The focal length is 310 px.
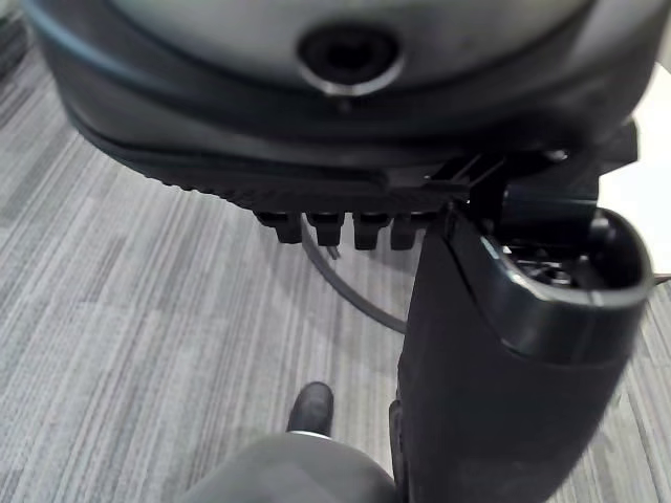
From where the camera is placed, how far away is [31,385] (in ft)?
1.625

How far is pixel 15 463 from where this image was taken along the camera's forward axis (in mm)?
452

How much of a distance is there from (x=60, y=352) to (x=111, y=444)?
7.12 inches

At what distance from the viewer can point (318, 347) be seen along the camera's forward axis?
0.604 m

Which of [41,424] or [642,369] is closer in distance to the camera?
[41,424]

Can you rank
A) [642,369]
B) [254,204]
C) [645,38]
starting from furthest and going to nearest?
[642,369] → [254,204] → [645,38]

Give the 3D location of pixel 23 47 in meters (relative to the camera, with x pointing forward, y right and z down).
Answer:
(0.744, -0.816, -0.557)

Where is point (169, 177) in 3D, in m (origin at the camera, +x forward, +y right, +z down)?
(0.061, -0.035, -0.018)

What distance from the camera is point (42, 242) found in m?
0.584

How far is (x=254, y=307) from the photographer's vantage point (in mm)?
608

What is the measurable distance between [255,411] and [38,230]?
54.2 centimetres

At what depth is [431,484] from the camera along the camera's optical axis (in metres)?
0.069

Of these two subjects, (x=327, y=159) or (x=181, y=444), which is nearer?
(x=327, y=159)

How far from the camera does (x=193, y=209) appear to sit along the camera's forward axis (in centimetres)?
66.3

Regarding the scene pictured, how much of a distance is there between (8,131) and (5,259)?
318 millimetres

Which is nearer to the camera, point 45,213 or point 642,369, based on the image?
point 45,213

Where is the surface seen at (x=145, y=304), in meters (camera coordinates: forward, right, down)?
(0.574, -0.375, 0.065)

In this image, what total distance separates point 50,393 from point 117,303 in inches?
6.55

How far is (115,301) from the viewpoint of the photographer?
567mm

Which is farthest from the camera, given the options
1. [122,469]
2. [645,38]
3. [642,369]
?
[642,369]

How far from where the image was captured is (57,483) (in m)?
0.449

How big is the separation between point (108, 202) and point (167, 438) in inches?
18.61

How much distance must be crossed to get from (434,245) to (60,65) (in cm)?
6.6
